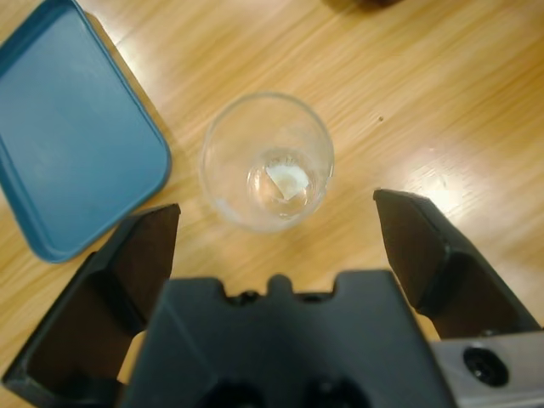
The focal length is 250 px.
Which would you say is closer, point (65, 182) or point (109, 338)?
point (109, 338)

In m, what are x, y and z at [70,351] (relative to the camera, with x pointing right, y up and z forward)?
(-0.051, -0.032, 0.060)

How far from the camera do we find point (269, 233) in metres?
0.212

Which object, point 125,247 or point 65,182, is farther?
point 65,182

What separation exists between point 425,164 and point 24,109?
0.395m

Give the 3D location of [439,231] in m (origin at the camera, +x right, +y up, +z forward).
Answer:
(0.050, -0.003, 0.077)

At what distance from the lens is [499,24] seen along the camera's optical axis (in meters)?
0.186

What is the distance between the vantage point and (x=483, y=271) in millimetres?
66

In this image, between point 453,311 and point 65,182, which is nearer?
point 453,311

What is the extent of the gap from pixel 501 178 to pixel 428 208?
6.03 inches

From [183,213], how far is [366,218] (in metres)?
0.158

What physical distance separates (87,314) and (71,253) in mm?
221

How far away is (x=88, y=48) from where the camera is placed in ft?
0.800

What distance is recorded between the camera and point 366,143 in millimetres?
202

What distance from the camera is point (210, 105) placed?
0.224 meters

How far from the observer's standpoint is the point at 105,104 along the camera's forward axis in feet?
0.789

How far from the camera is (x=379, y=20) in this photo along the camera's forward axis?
201 millimetres

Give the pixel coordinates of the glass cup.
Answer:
(265, 162)
